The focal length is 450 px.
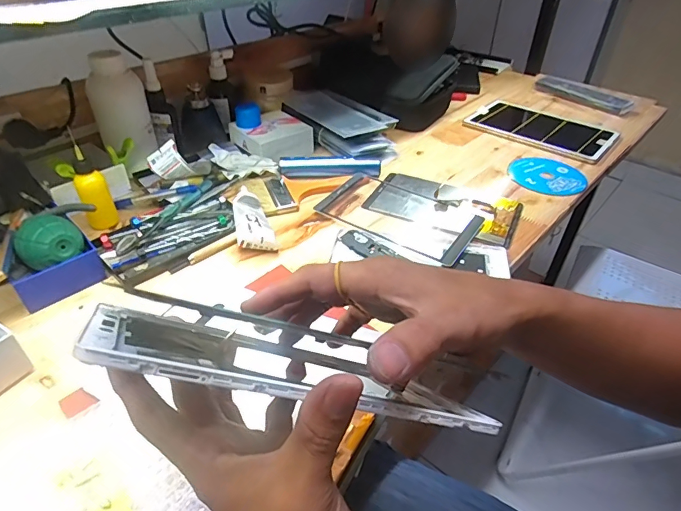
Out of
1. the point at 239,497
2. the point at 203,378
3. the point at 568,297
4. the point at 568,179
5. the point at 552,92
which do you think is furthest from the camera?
the point at 552,92

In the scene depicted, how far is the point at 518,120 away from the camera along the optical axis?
85.7 cm

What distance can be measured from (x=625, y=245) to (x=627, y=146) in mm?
1194

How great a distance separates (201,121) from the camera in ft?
2.296

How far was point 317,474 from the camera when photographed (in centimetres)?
18.5

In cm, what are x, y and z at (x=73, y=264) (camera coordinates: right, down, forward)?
(-28.0, 1.0, 47.1)

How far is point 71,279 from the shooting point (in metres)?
0.475

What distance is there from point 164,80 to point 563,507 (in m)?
1.168

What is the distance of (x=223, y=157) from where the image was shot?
0.677 metres

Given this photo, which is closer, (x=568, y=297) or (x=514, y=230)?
(x=568, y=297)

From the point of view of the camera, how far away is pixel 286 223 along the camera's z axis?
59.1cm

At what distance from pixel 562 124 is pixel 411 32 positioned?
1.569ft

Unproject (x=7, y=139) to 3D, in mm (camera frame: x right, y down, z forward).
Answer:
(-406, -141, 547)

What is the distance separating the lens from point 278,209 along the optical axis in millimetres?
601

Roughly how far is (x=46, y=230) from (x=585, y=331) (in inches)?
19.22

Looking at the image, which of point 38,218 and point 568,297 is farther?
point 38,218

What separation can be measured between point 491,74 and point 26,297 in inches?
39.16

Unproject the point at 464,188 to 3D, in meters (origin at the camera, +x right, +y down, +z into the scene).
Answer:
(0.178, -0.096, 0.646)

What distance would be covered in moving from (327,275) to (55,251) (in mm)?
342

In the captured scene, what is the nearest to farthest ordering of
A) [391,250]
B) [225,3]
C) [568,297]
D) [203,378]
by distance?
[203,378]
[568,297]
[225,3]
[391,250]

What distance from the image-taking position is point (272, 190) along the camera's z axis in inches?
24.89

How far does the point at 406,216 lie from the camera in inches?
23.68

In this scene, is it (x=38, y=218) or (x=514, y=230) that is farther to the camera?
(x=514, y=230)
